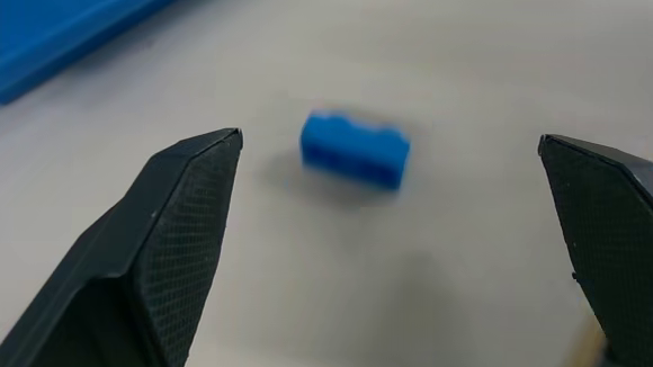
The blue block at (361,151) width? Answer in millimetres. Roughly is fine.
Approximately 18 mm.
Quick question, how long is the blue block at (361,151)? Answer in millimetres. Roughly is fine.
It measures roughly 33 mm.
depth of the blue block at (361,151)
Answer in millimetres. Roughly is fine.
I'd say 135 mm.
